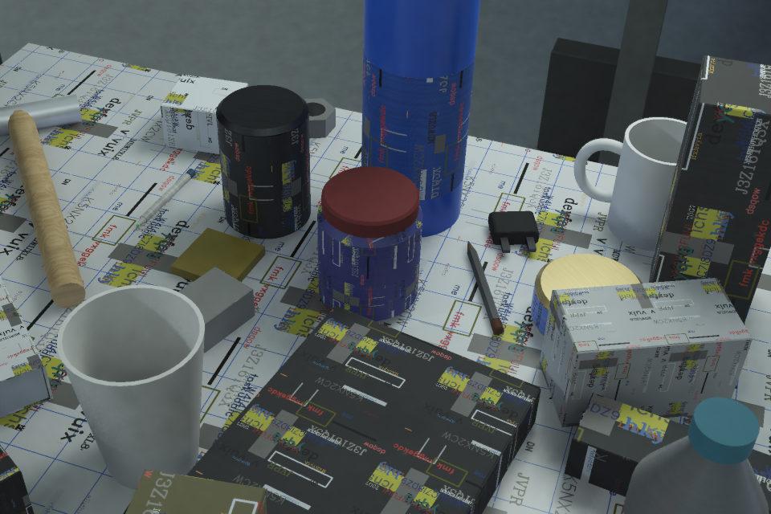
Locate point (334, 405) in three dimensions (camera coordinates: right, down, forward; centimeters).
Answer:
(-3.4, 9.8, 69.7)

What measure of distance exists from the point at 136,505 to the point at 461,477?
0.794 feet

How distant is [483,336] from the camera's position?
803 mm

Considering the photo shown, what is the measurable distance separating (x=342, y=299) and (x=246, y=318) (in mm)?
76

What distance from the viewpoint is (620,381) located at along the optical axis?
711 millimetres

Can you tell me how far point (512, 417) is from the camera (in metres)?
0.694

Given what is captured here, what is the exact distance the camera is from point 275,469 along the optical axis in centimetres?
65.5

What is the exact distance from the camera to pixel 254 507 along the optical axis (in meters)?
0.476

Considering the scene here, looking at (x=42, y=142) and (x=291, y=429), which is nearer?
(x=291, y=429)

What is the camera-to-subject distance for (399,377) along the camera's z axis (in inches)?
28.29

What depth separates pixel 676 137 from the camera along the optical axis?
89.0 centimetres

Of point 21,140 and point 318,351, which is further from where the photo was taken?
point 21,140

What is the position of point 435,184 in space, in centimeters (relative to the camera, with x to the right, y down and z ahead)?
(4.1, -6.0, 86.0)

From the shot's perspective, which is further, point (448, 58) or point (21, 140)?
point (21, 140)

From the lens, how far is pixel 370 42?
0.798m

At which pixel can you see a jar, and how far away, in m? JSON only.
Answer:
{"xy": [369, 242], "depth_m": 0.756}

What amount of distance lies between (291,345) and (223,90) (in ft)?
0.992

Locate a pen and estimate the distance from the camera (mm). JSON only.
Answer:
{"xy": [166, 197], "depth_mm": 914}
